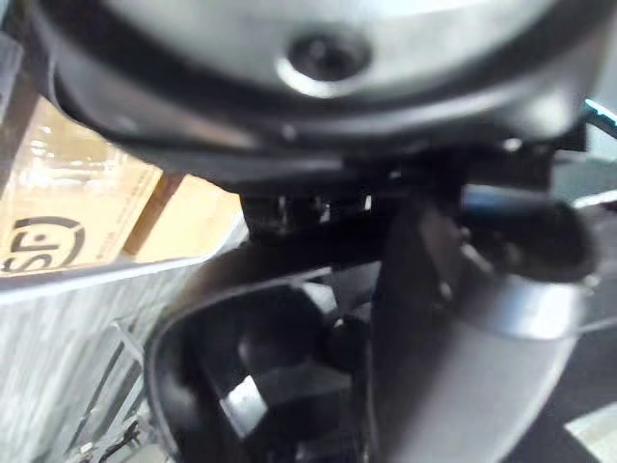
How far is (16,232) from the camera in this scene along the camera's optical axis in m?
0.250

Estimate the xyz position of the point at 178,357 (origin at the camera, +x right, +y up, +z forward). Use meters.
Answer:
(-0.055, -0.043, 0.112)

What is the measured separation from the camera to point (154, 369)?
0.104 m

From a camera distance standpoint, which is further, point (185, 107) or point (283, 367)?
point (283, 367)

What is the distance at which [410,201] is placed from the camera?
0.191 feet

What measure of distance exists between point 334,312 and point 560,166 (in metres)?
0.082

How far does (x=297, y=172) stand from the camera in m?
0.064

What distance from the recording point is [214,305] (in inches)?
4.43

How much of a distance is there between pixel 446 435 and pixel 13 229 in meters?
0.352

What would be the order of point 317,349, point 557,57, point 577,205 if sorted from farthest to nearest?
point 317,349 → point 577,205 → point 557,57

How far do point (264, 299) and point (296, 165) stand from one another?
7.0 cm

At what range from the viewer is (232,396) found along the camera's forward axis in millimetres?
132

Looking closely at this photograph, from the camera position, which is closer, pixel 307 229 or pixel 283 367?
pixel 307 229

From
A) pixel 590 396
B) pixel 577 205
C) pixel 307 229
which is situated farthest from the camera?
pixel 590 396

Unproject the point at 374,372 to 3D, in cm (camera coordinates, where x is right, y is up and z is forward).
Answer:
(1.3, -3.1, 7.2)

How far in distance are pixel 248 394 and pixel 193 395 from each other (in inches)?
0.94

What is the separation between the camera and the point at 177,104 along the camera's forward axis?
0.181 ft

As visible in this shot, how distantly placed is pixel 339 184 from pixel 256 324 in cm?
8.0

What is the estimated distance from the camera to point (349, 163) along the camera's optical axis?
5.9 centimetres

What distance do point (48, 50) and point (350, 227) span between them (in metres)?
0.084

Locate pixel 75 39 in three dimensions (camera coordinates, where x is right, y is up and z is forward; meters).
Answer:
(-0.037, 0.032, 0.043)

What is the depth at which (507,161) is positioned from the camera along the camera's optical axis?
5.3cm

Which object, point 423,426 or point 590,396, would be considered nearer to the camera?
point 423,426
